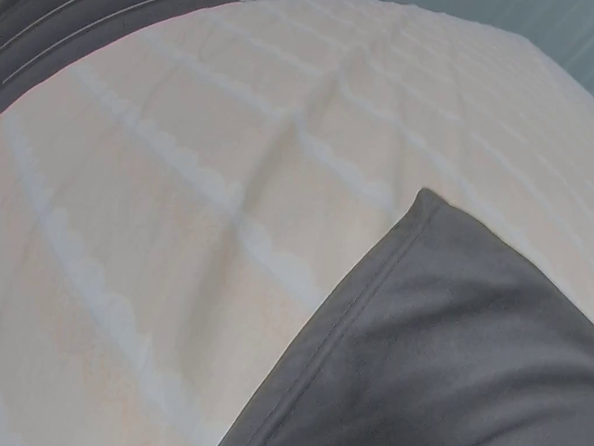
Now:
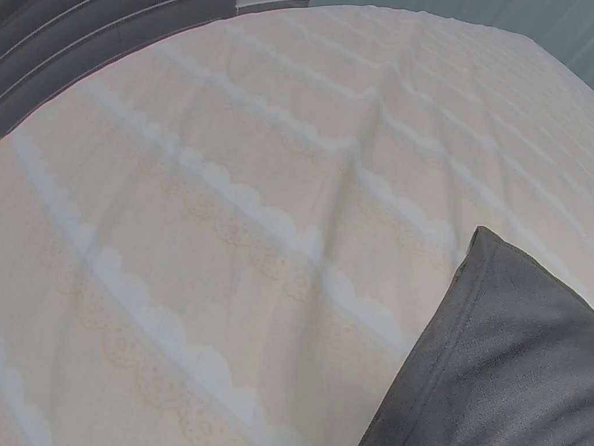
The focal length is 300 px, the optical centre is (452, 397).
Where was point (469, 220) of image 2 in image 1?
[413, 183]
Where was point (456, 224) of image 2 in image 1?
[398, 185]
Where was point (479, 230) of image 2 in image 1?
[423, 191]
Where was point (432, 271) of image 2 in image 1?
[362, 229]
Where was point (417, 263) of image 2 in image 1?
[346, 220]
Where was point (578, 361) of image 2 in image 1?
[529, 332]
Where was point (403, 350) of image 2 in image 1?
[315, 304]
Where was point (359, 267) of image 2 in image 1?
[282, 221]
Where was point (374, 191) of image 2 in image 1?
[314, 153]
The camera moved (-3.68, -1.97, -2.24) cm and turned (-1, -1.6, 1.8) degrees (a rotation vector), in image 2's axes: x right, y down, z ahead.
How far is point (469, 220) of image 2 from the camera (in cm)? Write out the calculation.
Same point in image 1: (413, 183)
Lens distortion: too large to triangulate
Depth ≈ 19.8 cm
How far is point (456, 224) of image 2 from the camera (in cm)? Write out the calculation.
Same point in image 1: (398, 185)
Lens distortion: too large to triangulate
Depth ≈ 19.2 cm
